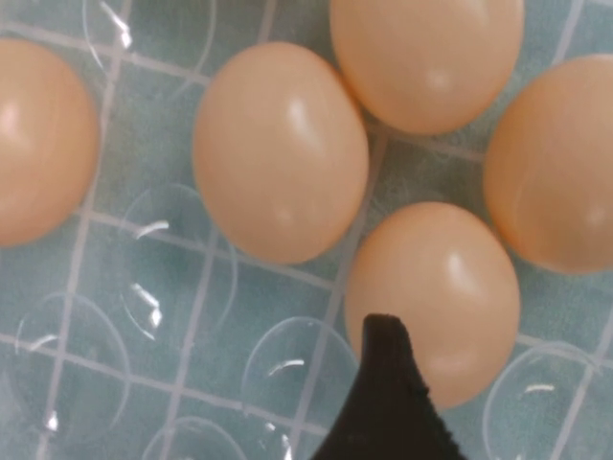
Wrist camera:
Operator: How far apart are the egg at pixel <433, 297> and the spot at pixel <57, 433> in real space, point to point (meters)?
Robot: Approx. 0.136 m.
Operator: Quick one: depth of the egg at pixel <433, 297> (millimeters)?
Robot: Approx. 130 mm.
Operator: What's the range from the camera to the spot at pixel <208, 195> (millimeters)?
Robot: Approx. 132 mm.
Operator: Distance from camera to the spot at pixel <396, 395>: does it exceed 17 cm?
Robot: No.
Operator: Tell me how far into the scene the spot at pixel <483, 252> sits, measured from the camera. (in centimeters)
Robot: Approx. 13.4 cm.
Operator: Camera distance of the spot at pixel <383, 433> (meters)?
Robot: Approx. 0.070 m.
